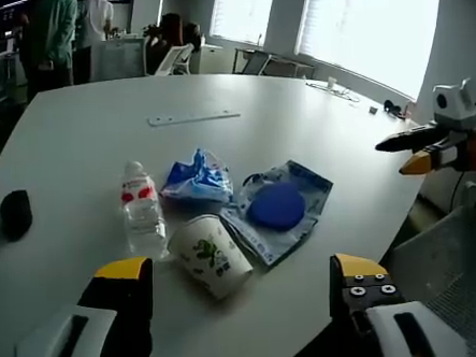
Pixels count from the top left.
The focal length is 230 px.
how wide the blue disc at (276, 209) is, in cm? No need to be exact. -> Roughly 8 centimeters.
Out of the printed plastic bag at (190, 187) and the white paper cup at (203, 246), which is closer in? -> The white paper cup is in front.
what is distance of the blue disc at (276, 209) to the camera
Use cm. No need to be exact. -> About 34 centimeters from the camera.
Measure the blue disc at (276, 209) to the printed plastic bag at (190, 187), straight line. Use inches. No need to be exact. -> Looks like 5 inches.
